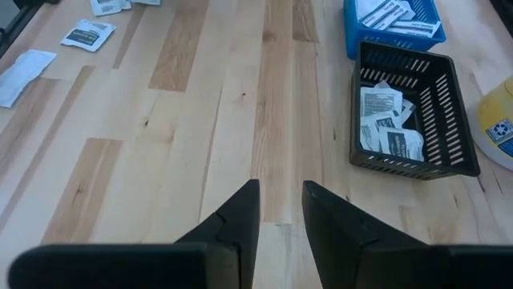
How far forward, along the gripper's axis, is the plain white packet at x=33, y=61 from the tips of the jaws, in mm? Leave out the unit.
235

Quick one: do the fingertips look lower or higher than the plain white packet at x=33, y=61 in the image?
lower

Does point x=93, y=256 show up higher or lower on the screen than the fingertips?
lower

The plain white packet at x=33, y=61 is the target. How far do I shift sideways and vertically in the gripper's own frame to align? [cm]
28.5 left; 4.3 up

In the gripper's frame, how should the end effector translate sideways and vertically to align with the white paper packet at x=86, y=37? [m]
0.238 left; 0.071 up

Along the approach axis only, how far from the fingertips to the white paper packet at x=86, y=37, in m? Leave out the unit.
0.273

